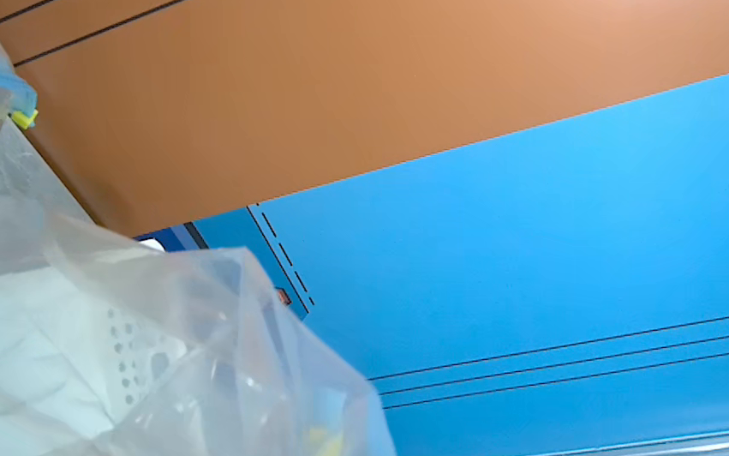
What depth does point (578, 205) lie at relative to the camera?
0.586 meters

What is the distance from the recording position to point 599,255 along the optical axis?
63.3 centimetres

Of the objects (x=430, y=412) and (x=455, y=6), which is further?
(x=430, y=412)

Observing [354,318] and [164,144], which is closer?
[164,144]

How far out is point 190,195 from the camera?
56.4cm

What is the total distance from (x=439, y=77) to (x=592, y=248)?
26.4cm

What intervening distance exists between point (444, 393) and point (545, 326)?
0.582 feet

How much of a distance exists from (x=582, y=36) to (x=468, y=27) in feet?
0.293

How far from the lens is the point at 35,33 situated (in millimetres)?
442

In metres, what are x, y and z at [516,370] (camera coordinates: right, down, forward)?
(0.190, 0.168, 0.775)

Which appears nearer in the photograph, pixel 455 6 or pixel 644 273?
pixel 455 6

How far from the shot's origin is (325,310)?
0.694 m

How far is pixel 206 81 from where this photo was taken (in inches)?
18.87

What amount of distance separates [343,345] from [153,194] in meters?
0.308

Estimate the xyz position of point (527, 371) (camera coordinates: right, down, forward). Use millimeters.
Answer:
(204, 170, 778)

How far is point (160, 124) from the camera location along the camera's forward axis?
0.506 m

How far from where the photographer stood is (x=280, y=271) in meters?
0.647

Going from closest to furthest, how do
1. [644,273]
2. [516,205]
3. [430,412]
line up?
[516,205] → [644,273] → [430,412]

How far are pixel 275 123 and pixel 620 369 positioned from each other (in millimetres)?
539

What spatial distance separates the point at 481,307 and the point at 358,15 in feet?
1.223

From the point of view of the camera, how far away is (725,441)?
2.841 ft

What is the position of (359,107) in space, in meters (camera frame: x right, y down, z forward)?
(-0.007, -0.100, 0.502)

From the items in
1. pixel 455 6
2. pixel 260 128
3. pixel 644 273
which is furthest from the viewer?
pixel 644 273
